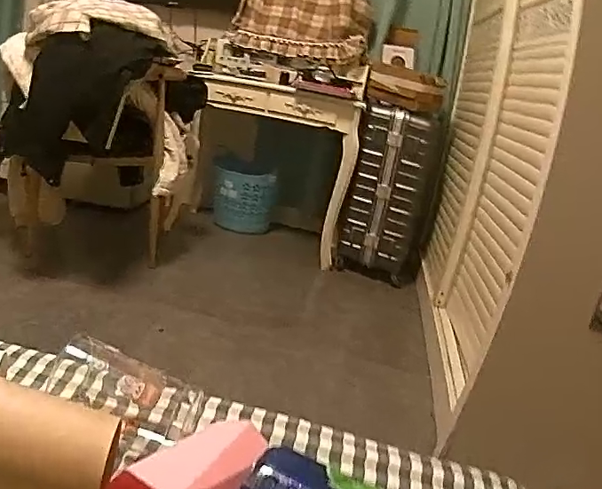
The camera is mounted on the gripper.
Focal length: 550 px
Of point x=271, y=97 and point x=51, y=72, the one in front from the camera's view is point x=51, y=72.
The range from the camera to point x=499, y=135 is 1.67m.
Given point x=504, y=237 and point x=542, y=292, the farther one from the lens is point x=504, y=237.
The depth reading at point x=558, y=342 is 1.07m.
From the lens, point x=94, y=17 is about 1.44m away.
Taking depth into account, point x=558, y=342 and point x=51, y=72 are 1.45m apart.
